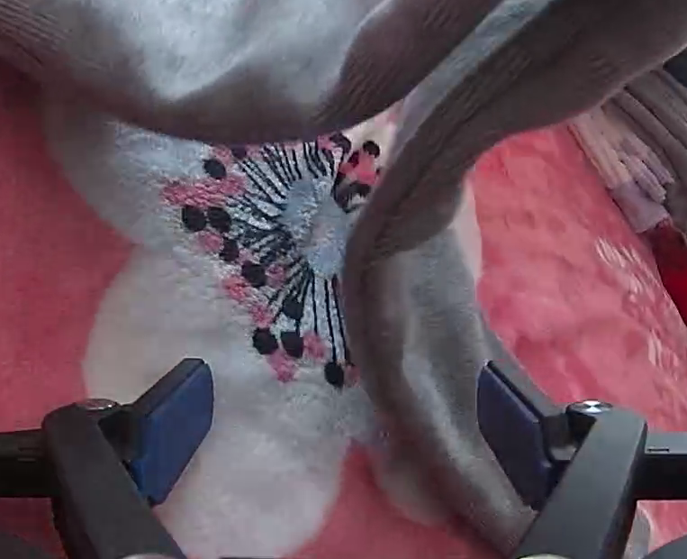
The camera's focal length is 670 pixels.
[request] What distance is the spot at (306, 363) from the camera at? Roughly is fine.
[reply] Approximately 192 millimetres.
[request] How do the spot at (20, 190) and the spot at (655, 360) compare, which is closer to the camera?
[reply] The spot at (20, 190).
[request] The spot at (20, 190) is how far from the spot at (655, 360)? Roughly is fine.
[reply] Approximately 422 millimetres.
[request] How far is the spot at (104, 535) from me, looking through this camera? Roughly is fine.
[reply] Approximately 68 millimetres.
